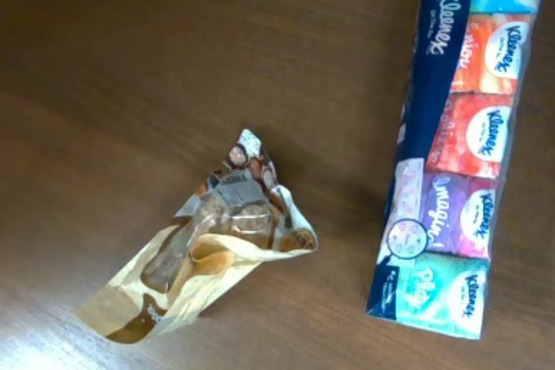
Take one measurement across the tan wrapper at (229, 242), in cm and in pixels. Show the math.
Physical span ≈ 16.7 cm
Endpoints: (141, 338), (282, 186)
Span in the image = √((282 - 141)² + (338 - 186)²) = 207 px
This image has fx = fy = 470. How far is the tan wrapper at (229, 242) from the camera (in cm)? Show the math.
Distance from the camera = focal length · physical span / span in the image = 470 · 16.7 / 207 = 37.9 cm
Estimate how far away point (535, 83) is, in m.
0.345
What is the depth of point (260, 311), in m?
0.407
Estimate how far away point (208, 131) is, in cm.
43.2
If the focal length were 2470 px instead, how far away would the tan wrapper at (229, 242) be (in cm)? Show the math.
Distance from the camera = focal length · physical span / span in the image = 2470 · 16.7 / 207 = 199.3 cm
